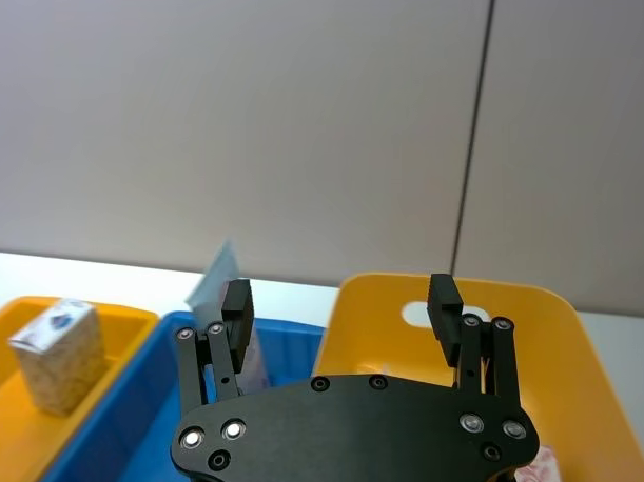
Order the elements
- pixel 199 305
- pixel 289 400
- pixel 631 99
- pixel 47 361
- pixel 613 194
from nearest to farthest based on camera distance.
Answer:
pixel 289 400
pixel 199 305
pixel 47 361
pixel 631 99
pixel 613 194

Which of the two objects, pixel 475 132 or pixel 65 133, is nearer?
pixel 475 132

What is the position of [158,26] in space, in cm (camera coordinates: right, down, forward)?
(-17.4, -22.8, 43.8)

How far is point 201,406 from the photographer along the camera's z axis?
115mm

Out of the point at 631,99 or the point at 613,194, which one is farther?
the point at 613,194

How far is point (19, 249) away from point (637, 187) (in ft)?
2.770

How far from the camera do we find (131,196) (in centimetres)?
55.9

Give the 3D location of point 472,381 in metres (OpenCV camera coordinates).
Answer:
(0.049, 0.046, 0.133)

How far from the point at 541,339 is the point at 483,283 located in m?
0.072

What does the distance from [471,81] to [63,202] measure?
0.555 metres

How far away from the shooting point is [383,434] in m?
0.103

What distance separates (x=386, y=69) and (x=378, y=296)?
0.227m

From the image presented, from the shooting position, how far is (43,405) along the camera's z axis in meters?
0.387

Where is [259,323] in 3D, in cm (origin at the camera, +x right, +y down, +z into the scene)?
(-6.1, 8.1, 40.7)

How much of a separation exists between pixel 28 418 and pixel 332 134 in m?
0.416

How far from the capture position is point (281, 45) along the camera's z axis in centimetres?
42.4

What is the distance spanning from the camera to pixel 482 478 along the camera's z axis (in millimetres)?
92

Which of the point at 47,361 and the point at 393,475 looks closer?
the point at 393,475

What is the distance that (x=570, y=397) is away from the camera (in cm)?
32.3

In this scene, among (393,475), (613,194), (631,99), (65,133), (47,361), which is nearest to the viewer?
(393,475)

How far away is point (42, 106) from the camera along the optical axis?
513mm

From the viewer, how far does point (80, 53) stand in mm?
468

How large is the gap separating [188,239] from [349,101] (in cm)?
29.7
